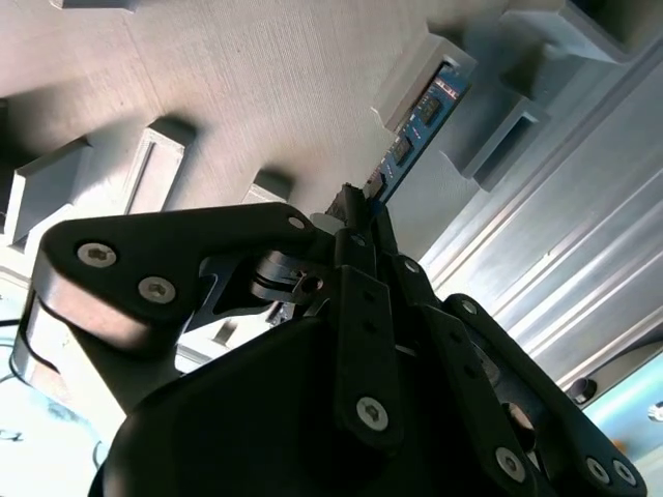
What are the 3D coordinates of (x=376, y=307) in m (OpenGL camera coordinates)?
(0.011, -0.014, -0.094)

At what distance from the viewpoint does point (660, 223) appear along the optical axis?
19.9 centimetres

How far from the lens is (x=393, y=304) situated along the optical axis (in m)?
0.115

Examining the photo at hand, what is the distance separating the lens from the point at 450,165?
0.587ft

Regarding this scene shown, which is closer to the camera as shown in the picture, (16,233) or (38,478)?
(16,233)

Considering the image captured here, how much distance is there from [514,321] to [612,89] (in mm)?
126

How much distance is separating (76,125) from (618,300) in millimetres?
284

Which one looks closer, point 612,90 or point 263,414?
point 263,414

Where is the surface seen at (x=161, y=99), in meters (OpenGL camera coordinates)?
(-0.069, 0.059, -0.166)

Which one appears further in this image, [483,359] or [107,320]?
[483,359]

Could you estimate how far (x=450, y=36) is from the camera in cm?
15.3

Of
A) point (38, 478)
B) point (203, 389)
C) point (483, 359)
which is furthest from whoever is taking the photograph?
point (38, 478)

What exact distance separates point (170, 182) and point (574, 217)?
0.190 meters

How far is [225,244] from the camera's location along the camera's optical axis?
9.7cm

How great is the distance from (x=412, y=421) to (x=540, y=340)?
0.196 meters

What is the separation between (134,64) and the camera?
0.160 m

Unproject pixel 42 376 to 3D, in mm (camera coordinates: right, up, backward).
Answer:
(-60, -27, -85)

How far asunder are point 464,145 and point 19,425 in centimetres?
187.2

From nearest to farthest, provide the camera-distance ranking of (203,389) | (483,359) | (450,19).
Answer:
(203,389)
(483,359)
(450,19)

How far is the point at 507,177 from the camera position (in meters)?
0.187

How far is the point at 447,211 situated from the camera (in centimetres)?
19.2

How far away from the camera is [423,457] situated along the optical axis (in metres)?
0.071

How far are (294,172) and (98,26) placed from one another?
0.302 ft
